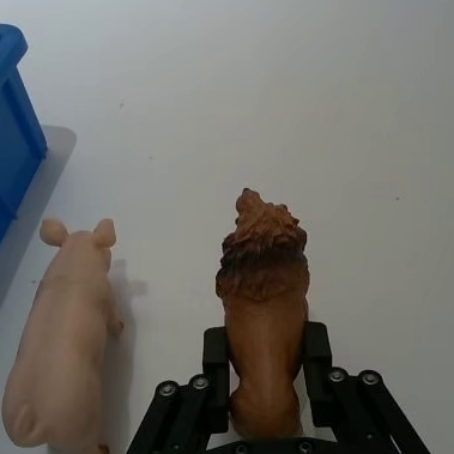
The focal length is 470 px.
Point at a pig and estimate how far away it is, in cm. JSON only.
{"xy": [50, 406], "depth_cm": 14.6}
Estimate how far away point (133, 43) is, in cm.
36.0
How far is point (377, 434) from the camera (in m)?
0.125
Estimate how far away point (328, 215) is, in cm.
25.6
